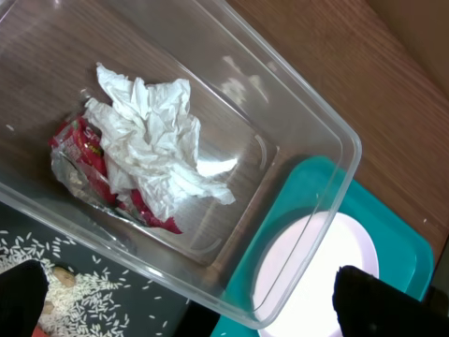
How much farther forward along the gripper's axis is the white napkin near 149,127 than the fingertips? Use centimeters. Leave out the unit.
18.5
Which side of the fingers is the white napkin near 149,127 on, and how far over? Use centimeters.
left: 3.6
